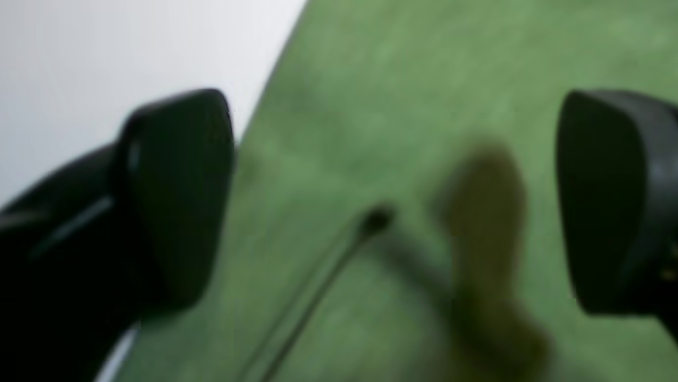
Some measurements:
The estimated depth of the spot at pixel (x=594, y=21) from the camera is 15.6 cm.
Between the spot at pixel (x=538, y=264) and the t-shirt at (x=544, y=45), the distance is 6.6 cm.
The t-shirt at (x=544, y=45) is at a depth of 15.3 cm.
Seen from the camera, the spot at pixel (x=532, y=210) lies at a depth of 14.8 cm.
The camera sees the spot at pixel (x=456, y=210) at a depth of 14.7 cm.
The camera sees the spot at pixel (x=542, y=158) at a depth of 15.0 cm.
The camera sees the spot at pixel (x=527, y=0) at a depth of 15.4 cm.
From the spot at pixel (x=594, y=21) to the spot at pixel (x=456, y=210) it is 7.7 cm.
